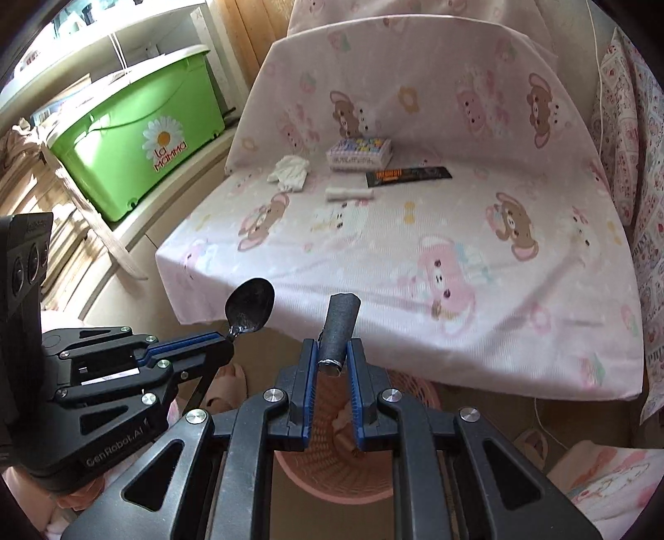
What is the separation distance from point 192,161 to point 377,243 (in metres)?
0.508

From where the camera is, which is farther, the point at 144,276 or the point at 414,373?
the point at 144,276

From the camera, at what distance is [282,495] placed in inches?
16.43

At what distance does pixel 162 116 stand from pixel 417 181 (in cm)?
53.9

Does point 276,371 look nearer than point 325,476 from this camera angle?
No

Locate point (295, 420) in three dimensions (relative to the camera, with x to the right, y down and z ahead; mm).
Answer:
(-12, 45, 73)

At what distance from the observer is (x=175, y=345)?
0.413 feet

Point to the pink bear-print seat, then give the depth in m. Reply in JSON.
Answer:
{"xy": [415, 249], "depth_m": 0.202}

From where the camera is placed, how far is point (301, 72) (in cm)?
26.3

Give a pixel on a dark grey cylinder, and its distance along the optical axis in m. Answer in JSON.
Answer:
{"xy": [339, 330], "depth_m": 0.131}

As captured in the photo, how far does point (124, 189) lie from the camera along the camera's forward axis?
1.221 feet

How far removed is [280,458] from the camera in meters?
0.294

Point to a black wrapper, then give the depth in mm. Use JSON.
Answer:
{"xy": [409, 175], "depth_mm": 263}

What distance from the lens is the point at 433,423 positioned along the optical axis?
0.068 meters

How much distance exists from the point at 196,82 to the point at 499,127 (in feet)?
2.086

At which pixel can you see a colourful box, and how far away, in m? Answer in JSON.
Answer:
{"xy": [359, 153], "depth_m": 0.277}

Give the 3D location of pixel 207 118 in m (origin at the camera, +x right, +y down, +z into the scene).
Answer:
(-0.316, -0.411, 0.496)

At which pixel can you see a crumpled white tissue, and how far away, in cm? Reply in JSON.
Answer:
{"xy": [291, 173], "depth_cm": 31.3}

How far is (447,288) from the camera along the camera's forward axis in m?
0.173

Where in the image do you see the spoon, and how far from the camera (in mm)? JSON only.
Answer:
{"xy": [250, 305], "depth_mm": 161}

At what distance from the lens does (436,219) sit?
21.9 cm

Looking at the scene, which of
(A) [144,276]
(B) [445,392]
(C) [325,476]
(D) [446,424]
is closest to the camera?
(D) [446,424]

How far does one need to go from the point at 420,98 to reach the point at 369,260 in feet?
0.693
